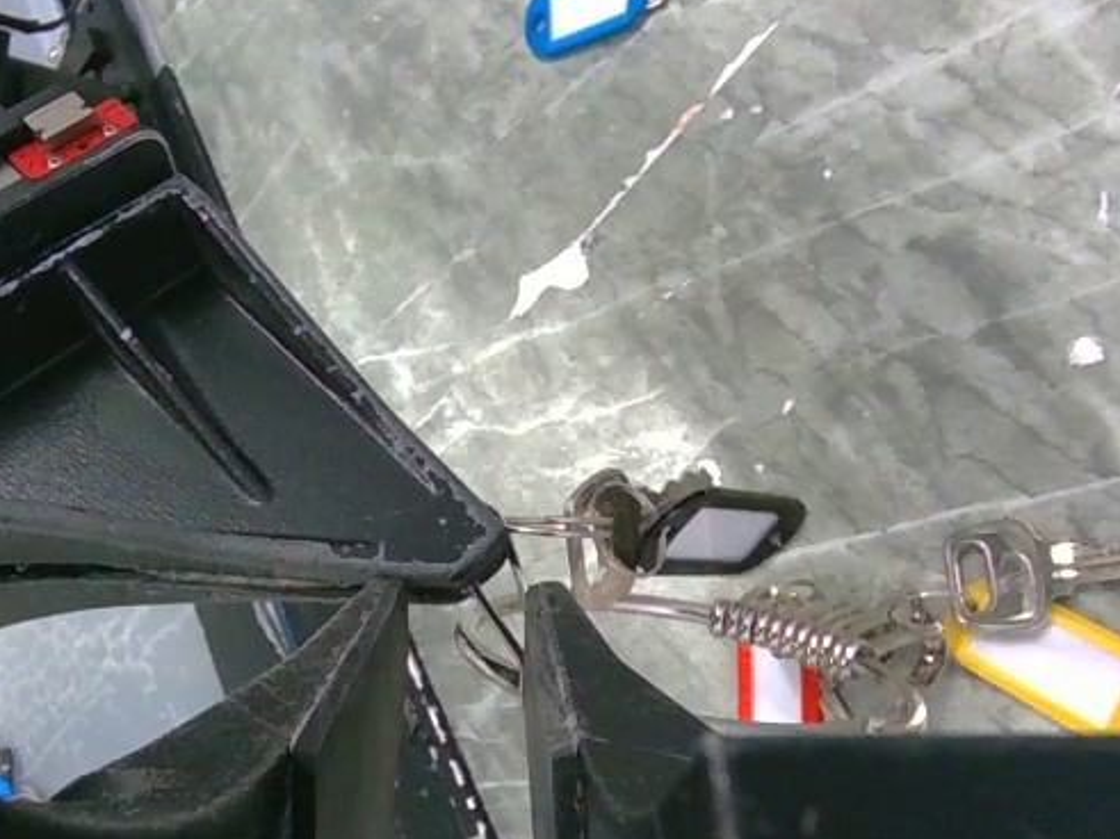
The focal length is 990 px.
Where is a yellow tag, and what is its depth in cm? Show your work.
Position in the image: (1100, 682)
Edge pixels: (1044, 713), (1093, 620)
Apparent size = √((1093 − 1044)² + (713 − 620)²) = 105 px
Physical size ≈ 2.2 cm
Depth = focal length × physical size ÷ apparent size = 990 × 2.2 ÷ 105 = 20.7 cm
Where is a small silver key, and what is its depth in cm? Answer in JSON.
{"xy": [1032, 568], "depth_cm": 21.2}
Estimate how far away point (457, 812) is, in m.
0.34
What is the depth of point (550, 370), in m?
0.31
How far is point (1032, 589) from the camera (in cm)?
21.2
